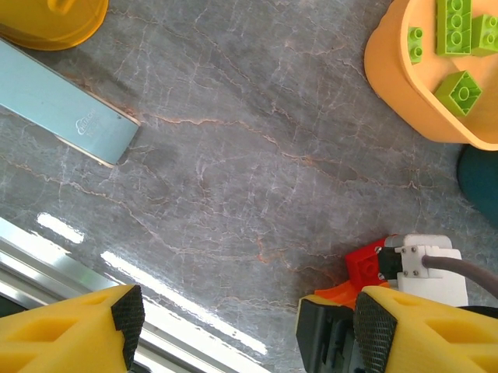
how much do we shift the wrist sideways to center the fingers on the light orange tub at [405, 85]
Around 12.5 cm to the right.
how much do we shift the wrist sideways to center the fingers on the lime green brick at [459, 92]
Around 20.4 cm to the right.
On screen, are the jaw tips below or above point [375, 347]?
In the 2D image, the jaw tips are above point [375, 347].
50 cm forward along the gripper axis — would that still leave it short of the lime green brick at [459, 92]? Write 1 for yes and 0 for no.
0
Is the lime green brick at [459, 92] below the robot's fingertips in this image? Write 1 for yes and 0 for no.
0.
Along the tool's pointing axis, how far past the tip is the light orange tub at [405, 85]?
I'd say 18.9 cm.
